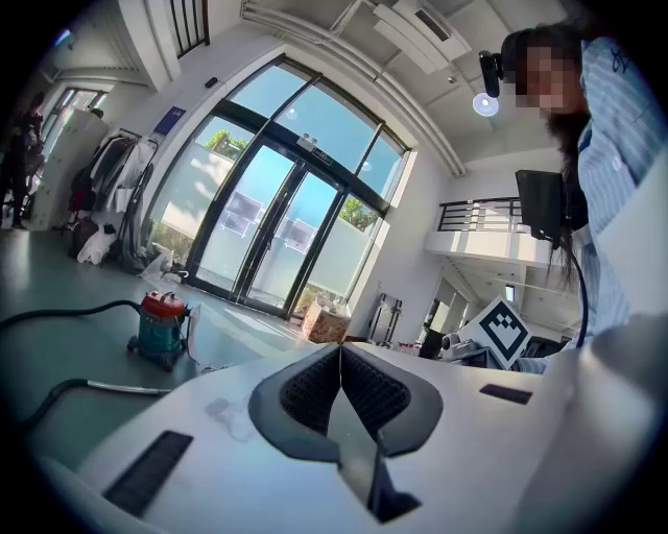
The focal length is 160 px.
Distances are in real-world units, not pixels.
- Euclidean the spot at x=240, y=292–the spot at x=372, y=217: 2.6 m.
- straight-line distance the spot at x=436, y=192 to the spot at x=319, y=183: 2.8 m.
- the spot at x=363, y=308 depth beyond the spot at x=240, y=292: 0.6 m.
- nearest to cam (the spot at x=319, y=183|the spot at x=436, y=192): The spot at x=319, y=183.
